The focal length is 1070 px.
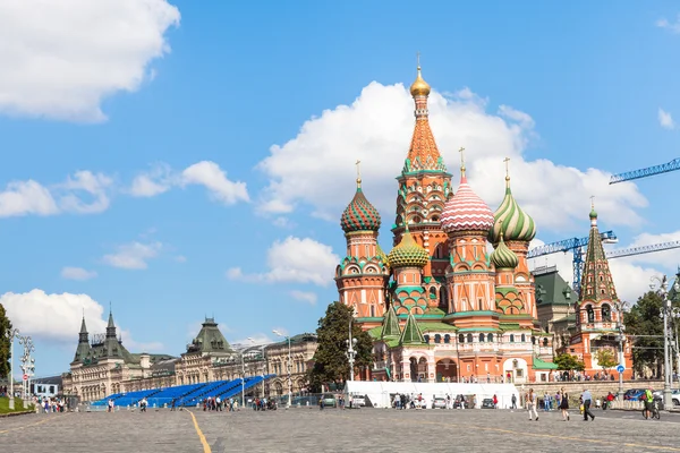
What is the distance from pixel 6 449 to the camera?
79.4 feet

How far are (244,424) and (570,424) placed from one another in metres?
13.0

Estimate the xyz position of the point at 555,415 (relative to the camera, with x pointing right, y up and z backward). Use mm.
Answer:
(11225, -9810, -55781)

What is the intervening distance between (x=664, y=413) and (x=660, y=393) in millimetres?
22898

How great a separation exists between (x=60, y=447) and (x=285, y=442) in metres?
5.13

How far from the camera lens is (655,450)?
1877 cm

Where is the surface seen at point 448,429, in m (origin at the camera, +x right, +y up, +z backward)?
(3.05, -5.74, -30.25)

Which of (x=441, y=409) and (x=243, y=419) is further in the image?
(x=441, y=409)

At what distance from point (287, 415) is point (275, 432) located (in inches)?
1059

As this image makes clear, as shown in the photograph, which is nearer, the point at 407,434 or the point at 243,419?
the point at 407,434

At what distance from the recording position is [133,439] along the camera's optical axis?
28.1 meters

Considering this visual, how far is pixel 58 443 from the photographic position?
27.1 meters

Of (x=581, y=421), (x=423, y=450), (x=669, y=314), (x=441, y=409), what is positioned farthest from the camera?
(x=441, y=409)

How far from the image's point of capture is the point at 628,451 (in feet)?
60.9

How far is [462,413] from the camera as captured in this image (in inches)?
2189

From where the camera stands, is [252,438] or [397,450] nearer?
[397,450]

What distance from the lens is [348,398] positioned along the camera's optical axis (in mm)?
77750

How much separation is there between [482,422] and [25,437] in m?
15.9

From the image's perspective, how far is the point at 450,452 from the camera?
19.4 m

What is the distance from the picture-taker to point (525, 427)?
107ft

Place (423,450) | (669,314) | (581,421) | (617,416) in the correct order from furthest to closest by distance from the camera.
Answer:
(669,314) > (617,416) > (581,421) > (423,450)

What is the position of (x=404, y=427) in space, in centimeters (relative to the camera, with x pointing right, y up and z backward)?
(194, -610, -3253)

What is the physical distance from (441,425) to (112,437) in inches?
418
